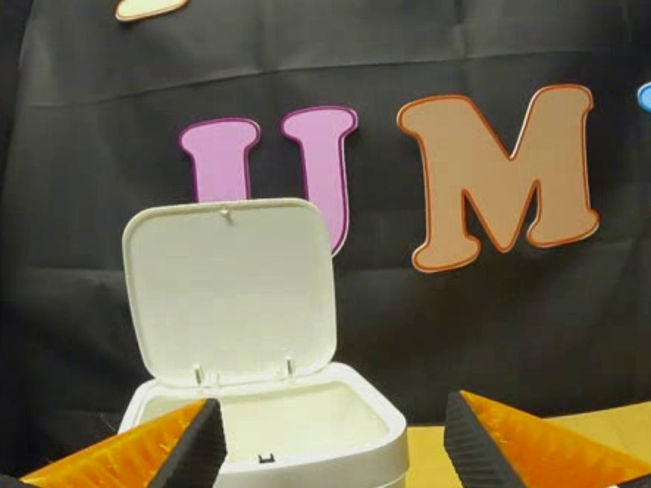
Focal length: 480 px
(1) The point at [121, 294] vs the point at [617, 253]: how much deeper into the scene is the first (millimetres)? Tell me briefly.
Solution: Just about 152 mm.
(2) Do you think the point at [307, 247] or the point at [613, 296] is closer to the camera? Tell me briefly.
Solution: Going with the point at [307, 247].
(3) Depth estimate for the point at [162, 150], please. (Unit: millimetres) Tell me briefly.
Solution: 769 mm, roughly.
